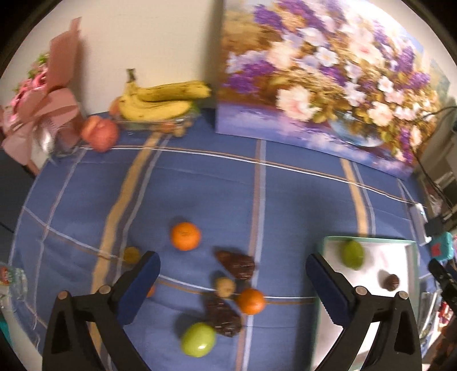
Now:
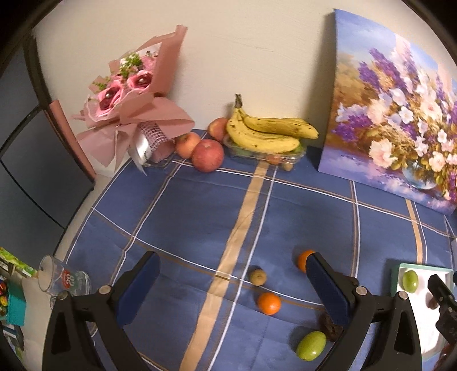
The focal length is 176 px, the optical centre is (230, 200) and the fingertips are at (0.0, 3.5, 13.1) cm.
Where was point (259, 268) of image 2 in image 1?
[134, 246]
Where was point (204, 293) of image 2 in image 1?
[91, 274]
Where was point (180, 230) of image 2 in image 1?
[76, 214]
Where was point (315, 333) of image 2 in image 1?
[203, 324]
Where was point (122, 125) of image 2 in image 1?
[24, 125]
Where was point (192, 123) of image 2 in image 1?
[77, 107]
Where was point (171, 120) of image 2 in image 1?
[58, 109]
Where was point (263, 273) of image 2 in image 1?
[134, 251]
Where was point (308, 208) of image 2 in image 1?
[197, 175]
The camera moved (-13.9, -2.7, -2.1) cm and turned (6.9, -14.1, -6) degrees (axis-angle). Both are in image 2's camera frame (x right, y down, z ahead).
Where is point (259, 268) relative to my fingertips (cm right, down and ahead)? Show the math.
Same point in image 1: (134, 246)
Lens distortion: too large to triangulate
Estimated depth ≈ 27.0 cm
Right of the camera ≈ 4.8 cm
Down from the camera ≈ 11.2 cm
From the fingertips = (right, down, depth) − fingertips = (4.8, 11.2, 27.0) − (0.0, 3.5, 13.1) = (4.8, 7.7, 13.9) cm
Would the fingertips close on that exact spot? no
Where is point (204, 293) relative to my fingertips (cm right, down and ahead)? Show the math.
Same point in image 1: (91, 274)
Lens distortion: too large to triangulate
Estimated depth ≈ 25.1 cm
Right of the camera ≈ -4.2 cm
Down from the camera ≈ 15.0 cm
From the fingertips = (right, down, depth) − fingertips = (-4.2, 15.0, 25.1) − (0.0, 3.5, 13.1) = (-4.2, 11.5, 12.0) cm
Would the fingertips close on that exact spot? no
